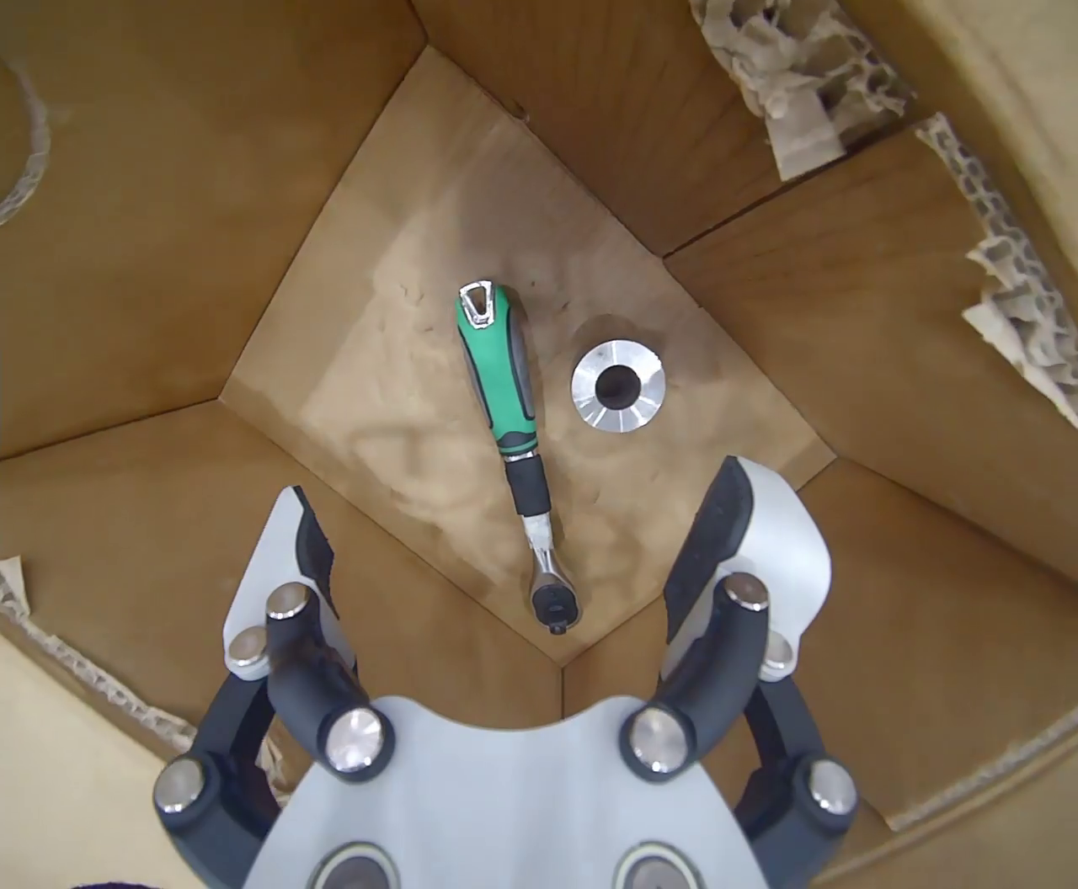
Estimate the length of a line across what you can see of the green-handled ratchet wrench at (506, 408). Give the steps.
True size ≈ 20.1 cm
Edges: (479, 280), (555, 634)
Size in pixels = √((555 − 479)² + (634 − 280)²) = 362 px
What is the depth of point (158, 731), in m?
0.124
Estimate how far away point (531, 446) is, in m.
0.216
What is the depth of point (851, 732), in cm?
12.8
